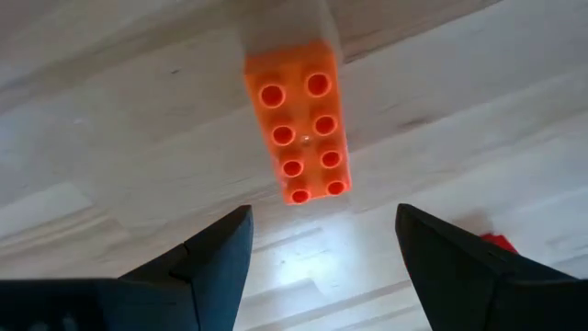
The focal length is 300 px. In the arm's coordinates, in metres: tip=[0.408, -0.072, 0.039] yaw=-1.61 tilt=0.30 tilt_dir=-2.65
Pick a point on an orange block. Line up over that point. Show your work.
Orange block: pixel (299, 124)
Spot straight below the gripper: (315, 177)
Error right in the picture ~ -0.007 m
Error up in the picture ~ 0.026 m
Picture right, in the arm's axes = (cos(yaw), sin(yaw)) = (cos(-1.61), sin(-1.61)) = (-0.039, -0.999)
Picture up, in the arm's axes = (-sin(yaw), cos(yaw)) = (0.999, -0.039)
Move = error right * picture right + error up * picture up = -0.007 * (-0.039, -0.999) + 0.026 * (0.999, -0.039) = (0.026, 0.006) m
New position = tip + move = (0.408, -0.072) + (0.026, 0.006) = (0.434, -0.066) m
Distance to move = sqrt(0.026**2 + 0.006**2) = 0.027 m
Lined up before the move (within 0.02 m)? 0.027 >= 0.02, so no
